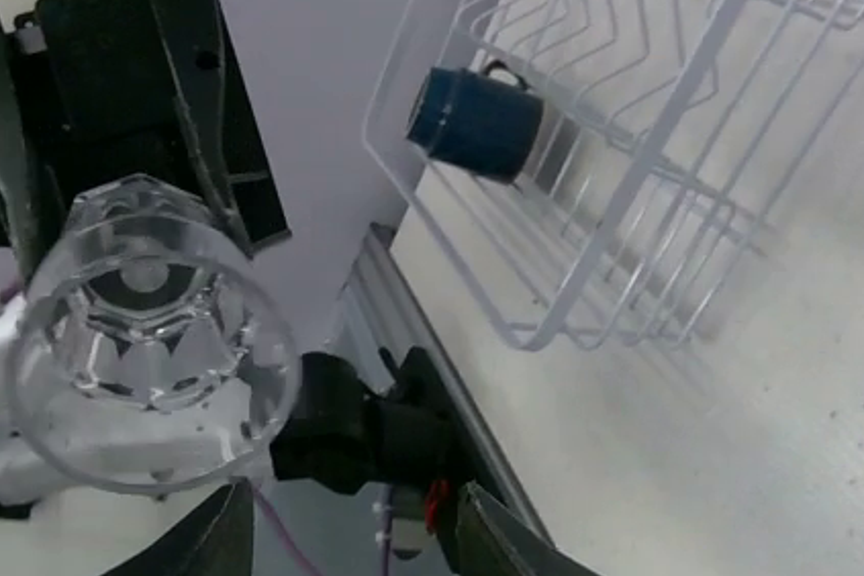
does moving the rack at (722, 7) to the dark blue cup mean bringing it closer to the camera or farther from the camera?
farther
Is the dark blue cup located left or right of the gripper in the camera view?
right
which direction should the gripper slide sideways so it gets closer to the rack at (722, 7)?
right
